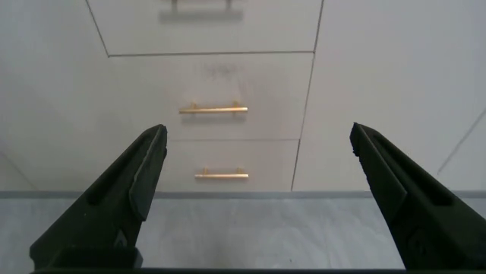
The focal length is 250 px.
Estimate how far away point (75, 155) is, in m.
0.647
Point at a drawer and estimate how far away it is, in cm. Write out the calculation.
Location: (146, 27)
Endpoints: (99, 27), (317, 27)
Size in the image = 317 − 99 = 218 px
Actual size ≈ 36.4 cm
Distance from the camera = focal length × actual size ÷ size in the image = 250 × 36.4 ÷ 218 = 41.7 cm
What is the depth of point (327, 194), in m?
0.752
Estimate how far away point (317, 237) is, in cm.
67.0
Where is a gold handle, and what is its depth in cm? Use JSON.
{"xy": [238, 175], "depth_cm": 69.0}
